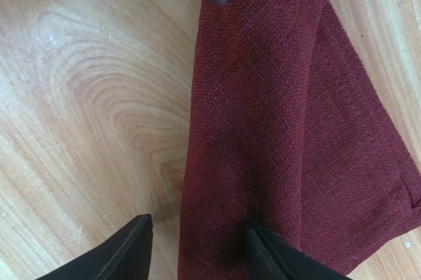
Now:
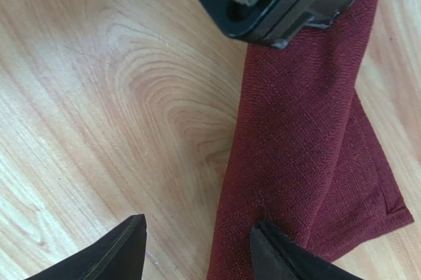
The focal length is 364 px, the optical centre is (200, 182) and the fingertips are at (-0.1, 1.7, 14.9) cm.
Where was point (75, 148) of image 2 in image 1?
[4, 158]
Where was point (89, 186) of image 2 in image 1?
[24, 201]
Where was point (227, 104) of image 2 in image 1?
[182, 107]
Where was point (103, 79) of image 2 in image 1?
[36, 77]
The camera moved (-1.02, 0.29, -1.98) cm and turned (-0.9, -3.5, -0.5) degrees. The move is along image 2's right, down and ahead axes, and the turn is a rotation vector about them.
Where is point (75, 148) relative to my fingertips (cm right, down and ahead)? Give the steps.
In image 1: (4, 158)
Lens distortion: small
With the camera's turn undone = (4, 158) rotated by (0.9, 3.5, 0.5) degrees = (32, 151)
Shift in x = 32 - 75 = -43 px
Pixels from centre = 32 - 200 = -168 px
Depth = (focal length * move right - pixels from centre * move ahead) / shift = (364 * (-1.02) - (-168) * (-1.98)) / (-43) = (-371.28 - 332.64) / (-43) = -703.92 / (-43) = 16.4 cm
Right of the camera = (x - centre x) * depth / focal length = (75 - 200) * 16.4 / 364 = -5.6 cm
Down from the camera = (y - centre y) * depth / focal length = (148 - 182) * 16.4 / 364 = -1.5 cm
From the fingertips = (right, down, depth) - fingertips = (-5.6, -1.5, 16.4) - (-0.1, 1.7, 14.9) = (-5.5, -3.2, 1.5) cm
Is that point where the fingertips would close? no
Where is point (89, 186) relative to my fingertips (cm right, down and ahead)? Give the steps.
In image 1: (24, 201)
Lens distortion: small
With the camera's turn undone = (24, 201) rotated by (0.9, 3.5, 0.5) degrees = (51, 193)
Shift in x = 51 - 89 = -38 px
Pixels from centre = 51 - 200 = -149 px
Depth = (focal length * move right - pixels from centre * move ahead) / shift = (364 * (-1.02) - (-149) * (-1.98)) / (-38) = (-371.28 - 295.02) / (-38) = -666.3 / (-38) = 17.5 cm
Right of the camera = (x - centre x) * depth / focal length = (89 - 200) * 17.5 / 364 = -5.3 cm
Down from the camera = (y - centre y) * depth / focal length = (186 - 182) * 17.5 / 364 = 0.2 cm
From the fingertips = (right, down, depth) - fingertips = (-5.3, 0.2, 17.5) - (-0.1, 1.7, 14.9) = (-5.2, -1.5, 2.6) cm
Is that point where the fingertips would close? no
